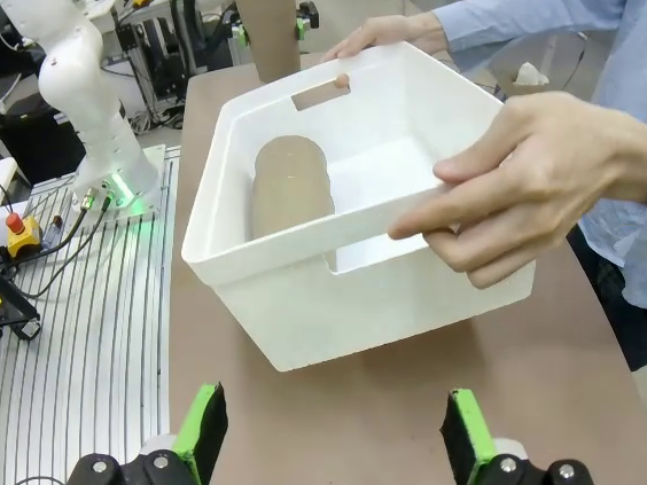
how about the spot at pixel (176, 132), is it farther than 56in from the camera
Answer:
yep
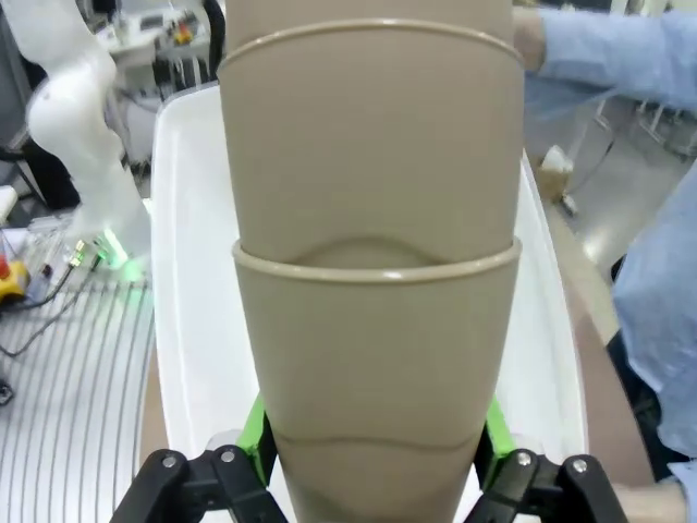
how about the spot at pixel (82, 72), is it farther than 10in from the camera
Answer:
yep
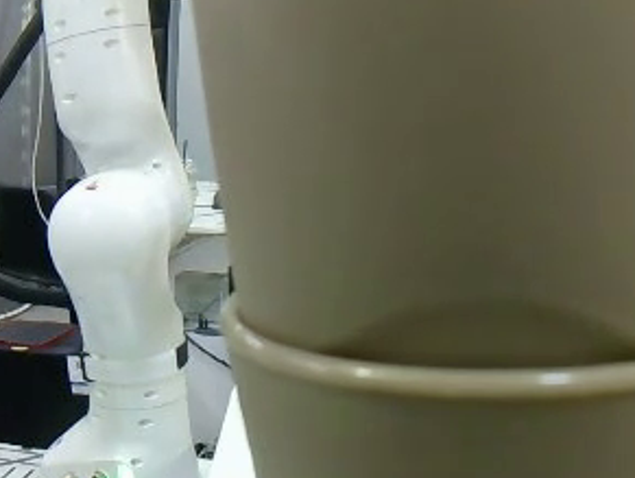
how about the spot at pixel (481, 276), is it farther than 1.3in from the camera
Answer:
yep
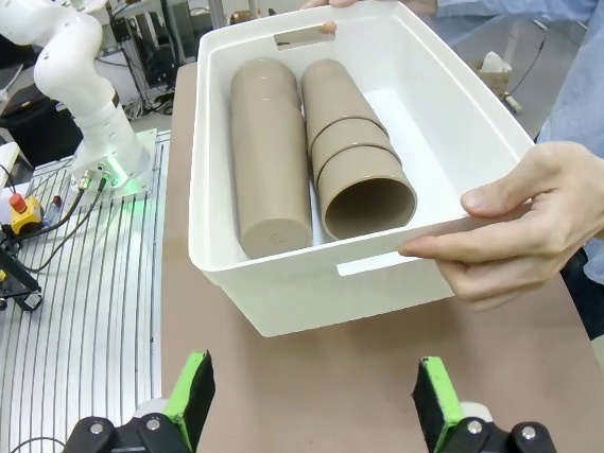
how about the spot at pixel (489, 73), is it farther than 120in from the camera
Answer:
nope
